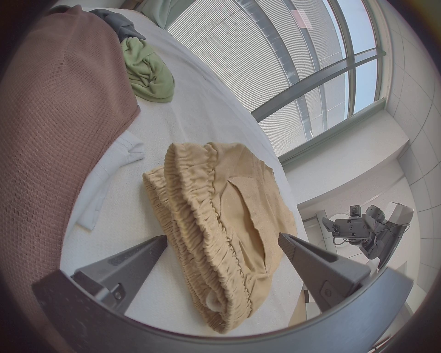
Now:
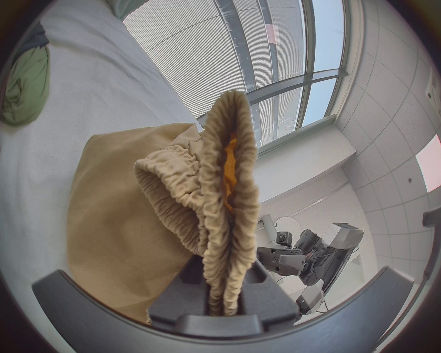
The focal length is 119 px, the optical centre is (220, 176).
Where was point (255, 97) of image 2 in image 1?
[303, 88]
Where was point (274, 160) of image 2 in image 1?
[328, 151]
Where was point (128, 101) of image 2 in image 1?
[216, 99]
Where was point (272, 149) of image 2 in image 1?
[326, 139]
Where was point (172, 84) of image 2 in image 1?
[225, 84]
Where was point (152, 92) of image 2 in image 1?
[222, 92]
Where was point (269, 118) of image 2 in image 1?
[320, 106]
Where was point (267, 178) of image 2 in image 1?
[322, 171]
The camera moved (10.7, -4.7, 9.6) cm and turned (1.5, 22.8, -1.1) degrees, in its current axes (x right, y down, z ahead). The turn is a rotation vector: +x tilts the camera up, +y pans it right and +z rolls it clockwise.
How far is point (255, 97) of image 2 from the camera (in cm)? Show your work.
Same point in image 1: (303, 88)
Lens distortion: too large to triangulate
Depth: about 119.4 cm
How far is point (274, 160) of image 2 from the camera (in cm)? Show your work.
Same point in image 1: (328, 151)
Lens distortion: too large to triangulate
Depth: about 201.6 cm
